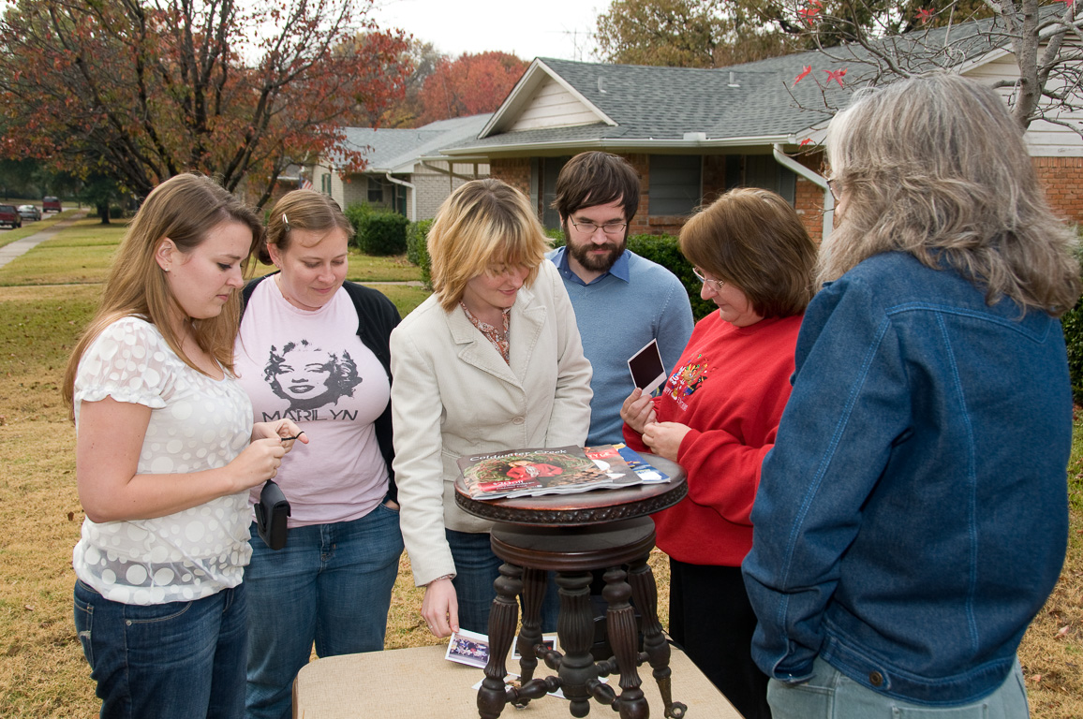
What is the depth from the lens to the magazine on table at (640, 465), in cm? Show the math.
Opposite edges: (612, 445), (664, 482)
Actual size parallel to the image plane ≈ 14.8 cm
Size in the image = √((664 - 612)² + (482 - 445)²) = 64 px
Focal length ≈ 800 px
Distance from the camera = focal length · actual size / size in the image = 800 · 14.8 / 64 = 185.0 cm
